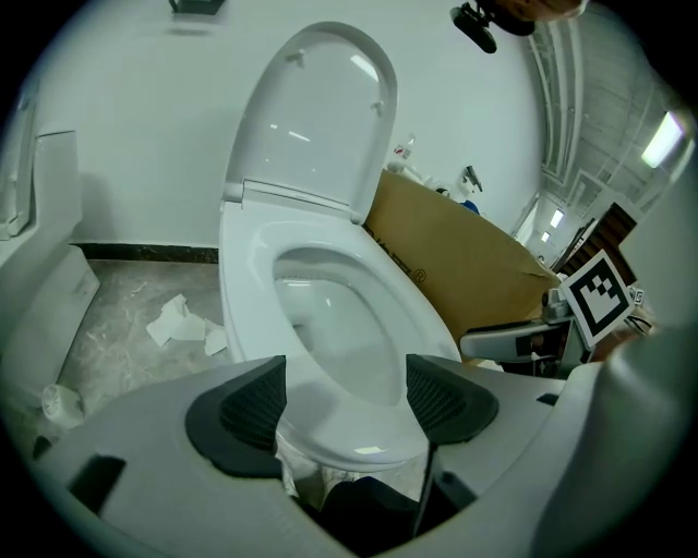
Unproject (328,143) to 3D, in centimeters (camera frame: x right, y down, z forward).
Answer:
(-5.0, -34.3, 35.7)

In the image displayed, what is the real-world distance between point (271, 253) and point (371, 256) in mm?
224

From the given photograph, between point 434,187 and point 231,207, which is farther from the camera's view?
point 434,187

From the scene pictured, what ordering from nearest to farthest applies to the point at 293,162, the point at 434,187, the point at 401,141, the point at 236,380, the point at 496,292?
1. the point at 236,380
2. the point at 496,292
3. the point at 293,162
4. the point at 434,187
5. the point at 401,141

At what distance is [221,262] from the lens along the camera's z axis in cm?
18.0

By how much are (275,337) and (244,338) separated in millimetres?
28

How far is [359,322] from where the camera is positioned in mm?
431

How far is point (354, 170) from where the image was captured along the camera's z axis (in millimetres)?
436

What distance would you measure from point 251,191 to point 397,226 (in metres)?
0.371

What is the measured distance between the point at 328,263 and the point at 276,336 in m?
0.282

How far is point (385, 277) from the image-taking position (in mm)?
344

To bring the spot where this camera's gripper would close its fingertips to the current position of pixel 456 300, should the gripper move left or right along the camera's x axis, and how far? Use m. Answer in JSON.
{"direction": "right", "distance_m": 0.219}

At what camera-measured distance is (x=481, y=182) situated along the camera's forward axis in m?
1.124

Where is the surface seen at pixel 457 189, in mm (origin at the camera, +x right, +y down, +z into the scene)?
(844, -674, 1053)

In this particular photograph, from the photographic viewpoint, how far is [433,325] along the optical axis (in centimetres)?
26.9

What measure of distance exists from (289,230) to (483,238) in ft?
1.274

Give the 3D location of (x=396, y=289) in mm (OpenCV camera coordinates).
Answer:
(97, 27, 324)

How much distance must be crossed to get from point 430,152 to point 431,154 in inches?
0.75

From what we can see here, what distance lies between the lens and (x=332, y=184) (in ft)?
1.405

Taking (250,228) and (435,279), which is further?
(435,279)

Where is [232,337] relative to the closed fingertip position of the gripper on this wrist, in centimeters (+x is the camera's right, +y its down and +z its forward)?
(-11.5, 0.4, 2.0)

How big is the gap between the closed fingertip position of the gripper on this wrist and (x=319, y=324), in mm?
383

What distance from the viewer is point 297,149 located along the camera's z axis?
329 mm

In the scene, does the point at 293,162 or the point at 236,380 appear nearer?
the point at 236,380

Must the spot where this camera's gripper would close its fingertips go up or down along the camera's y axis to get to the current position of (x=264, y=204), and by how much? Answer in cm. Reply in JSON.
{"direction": "up", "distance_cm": 21.1}

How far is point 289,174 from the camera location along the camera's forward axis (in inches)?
13.96

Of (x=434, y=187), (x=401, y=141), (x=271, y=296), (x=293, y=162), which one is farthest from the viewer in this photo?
(x=401, y=141)
